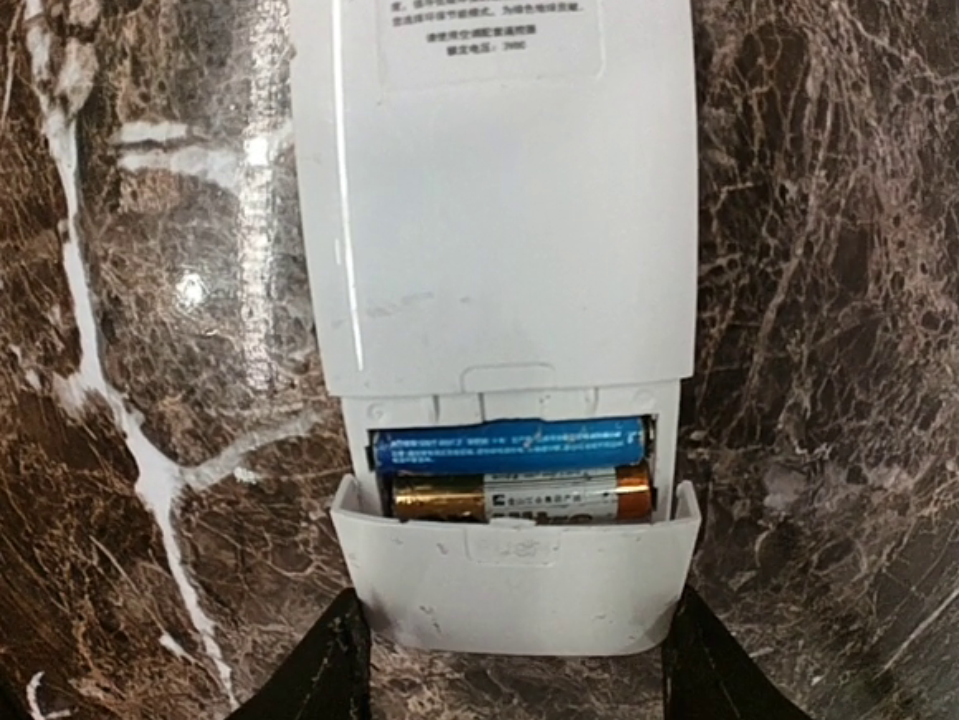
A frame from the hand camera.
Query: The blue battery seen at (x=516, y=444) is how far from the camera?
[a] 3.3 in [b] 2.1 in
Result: [a]
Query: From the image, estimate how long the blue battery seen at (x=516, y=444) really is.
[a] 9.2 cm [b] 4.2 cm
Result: [b]
